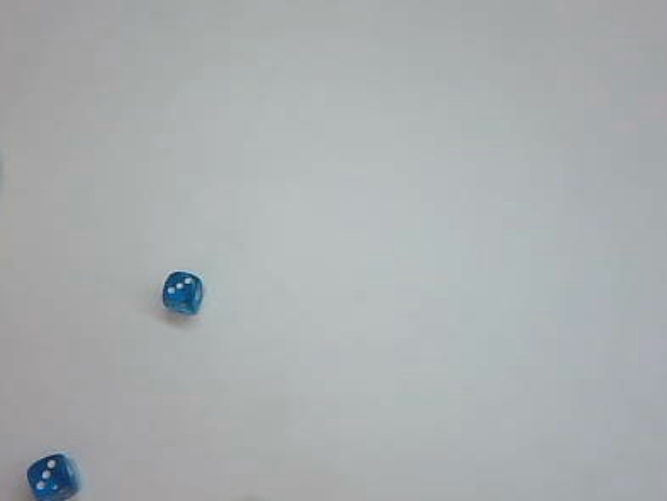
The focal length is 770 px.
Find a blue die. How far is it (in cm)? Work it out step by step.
Position in the image: (53, 478)
Opposite edges: (42, 458), (63, 499)
Apparent span = sqrt((63 - 42)**2 + (499 - 458)**2) = 46 px
Actual span ~ 1.4 cm
Distance from the camera = focal length * actual span / apparent span = 770 * 1.4 / 46 = 23.4 cm
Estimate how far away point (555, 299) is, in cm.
28.6
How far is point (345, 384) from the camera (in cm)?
26.9
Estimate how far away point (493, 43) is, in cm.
35.7
